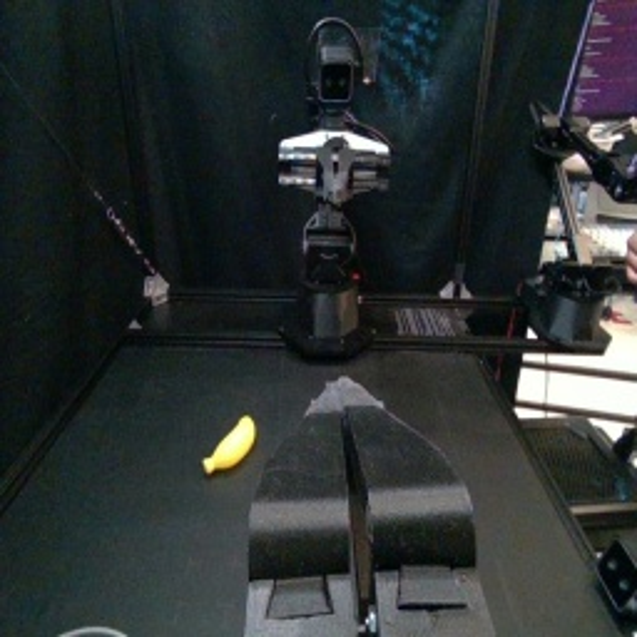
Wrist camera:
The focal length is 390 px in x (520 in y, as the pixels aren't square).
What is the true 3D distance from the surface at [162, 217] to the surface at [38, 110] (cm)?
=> 38.5
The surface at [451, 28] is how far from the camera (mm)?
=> 911
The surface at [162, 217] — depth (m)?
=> 1.053
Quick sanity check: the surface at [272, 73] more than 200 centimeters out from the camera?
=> no
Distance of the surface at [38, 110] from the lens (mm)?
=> 681
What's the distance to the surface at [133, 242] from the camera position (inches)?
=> 37.9
